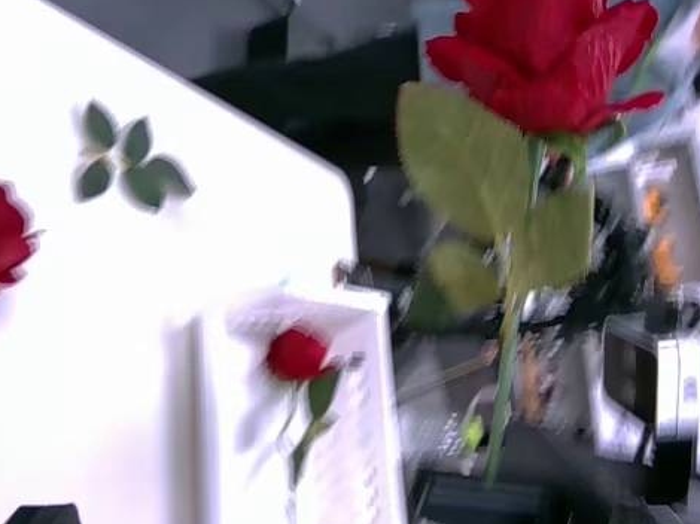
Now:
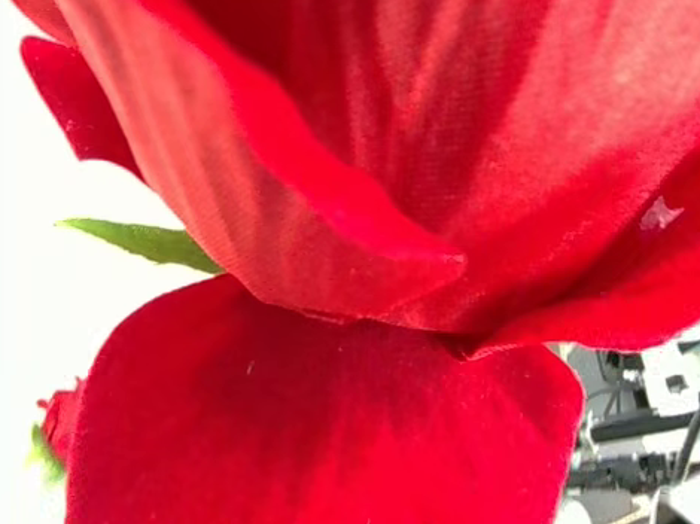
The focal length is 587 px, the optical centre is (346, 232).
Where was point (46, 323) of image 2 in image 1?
out of view
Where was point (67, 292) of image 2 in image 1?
out of view
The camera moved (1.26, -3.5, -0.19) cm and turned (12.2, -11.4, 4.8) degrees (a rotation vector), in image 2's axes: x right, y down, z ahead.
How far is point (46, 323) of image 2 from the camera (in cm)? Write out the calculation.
In image 1: out of view, so can't triangulate
Depth by eye: about 44.0 cm
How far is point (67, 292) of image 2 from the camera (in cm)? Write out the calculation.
In image 1: out of view, so can't triangulate
Depth by eye: about 46.2 cm
